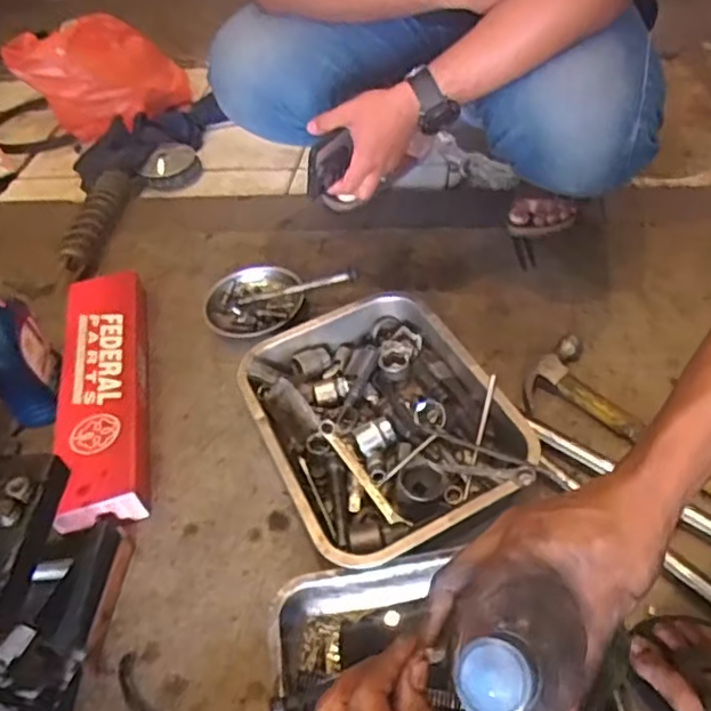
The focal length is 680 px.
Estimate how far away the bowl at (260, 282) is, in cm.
101.1
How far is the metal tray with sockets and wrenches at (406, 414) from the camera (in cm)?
82.0
